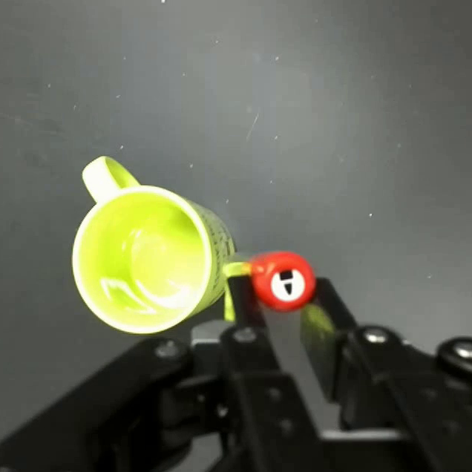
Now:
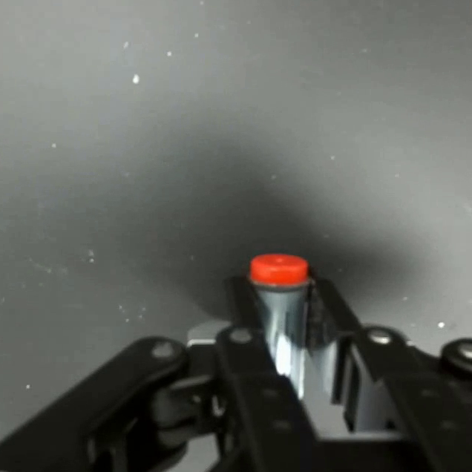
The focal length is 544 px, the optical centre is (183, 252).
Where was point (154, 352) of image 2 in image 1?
on the gripper
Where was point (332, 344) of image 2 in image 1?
on the gripper
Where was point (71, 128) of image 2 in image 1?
[324, 15]
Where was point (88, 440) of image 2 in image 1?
on the gripper
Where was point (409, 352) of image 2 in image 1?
on the gripper
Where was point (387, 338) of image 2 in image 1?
on the gripper
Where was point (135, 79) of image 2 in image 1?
out of view
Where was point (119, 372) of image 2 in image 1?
on the gripper
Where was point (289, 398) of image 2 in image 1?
on the gripper
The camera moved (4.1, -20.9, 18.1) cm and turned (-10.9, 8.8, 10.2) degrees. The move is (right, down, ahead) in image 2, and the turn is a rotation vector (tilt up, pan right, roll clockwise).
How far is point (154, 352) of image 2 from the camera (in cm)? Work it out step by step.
Same point in image 1: it moves with the camera, so can't triangulate
Estimated depth ≈ 11.8 cm
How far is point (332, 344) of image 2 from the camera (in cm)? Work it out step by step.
Same point in image 1: it moves with the camera, so can't triangulate
Estimated depth ≈ 14.0 cm
